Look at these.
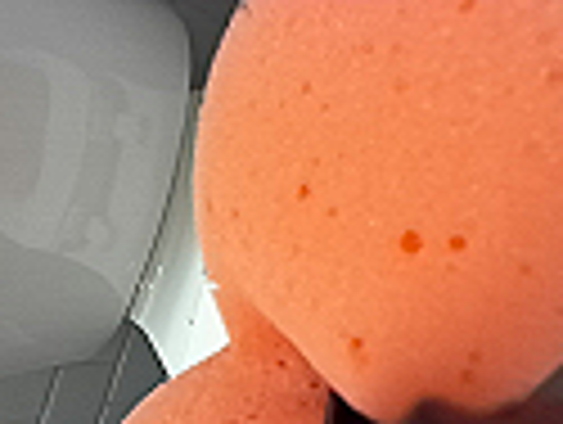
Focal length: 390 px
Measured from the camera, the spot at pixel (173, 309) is 12.9 inches away.
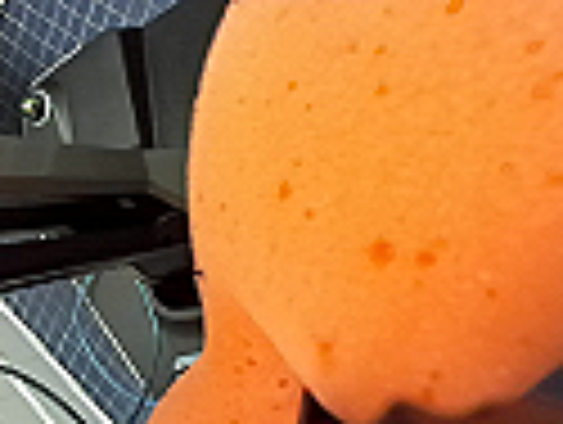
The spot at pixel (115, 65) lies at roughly 21.7 inches from the camera.
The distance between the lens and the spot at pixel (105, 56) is 21.9 inches.
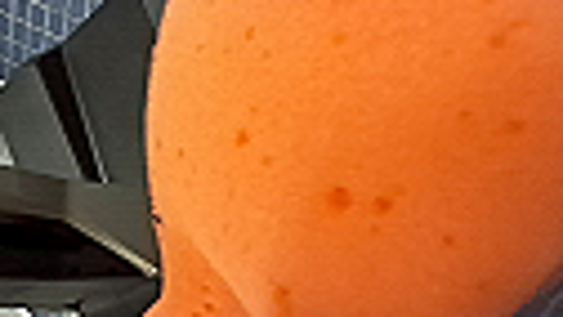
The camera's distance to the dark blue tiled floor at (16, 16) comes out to 32.1 inches.
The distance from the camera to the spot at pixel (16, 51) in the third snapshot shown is 33.2 inches.
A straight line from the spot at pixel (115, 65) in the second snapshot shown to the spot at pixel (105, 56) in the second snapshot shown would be 0.9 inches long.
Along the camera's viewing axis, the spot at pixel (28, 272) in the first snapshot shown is 11.8 inches out.
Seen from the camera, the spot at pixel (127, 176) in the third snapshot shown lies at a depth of 19.1 inches.
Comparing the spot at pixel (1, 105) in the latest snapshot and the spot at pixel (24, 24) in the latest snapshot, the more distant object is the spot at pixel (24, 24) in the latest snapshot.
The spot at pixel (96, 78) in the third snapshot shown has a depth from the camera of 19.3 inches.
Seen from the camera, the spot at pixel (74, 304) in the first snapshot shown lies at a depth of 12.9 inches.
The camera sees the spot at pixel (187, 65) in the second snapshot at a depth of 21.3 inches.
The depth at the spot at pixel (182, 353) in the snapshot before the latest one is 19.2 inches.
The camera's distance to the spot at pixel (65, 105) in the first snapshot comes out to 11.1 inches.
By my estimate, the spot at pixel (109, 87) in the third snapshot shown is 18.9 inches from the camera.
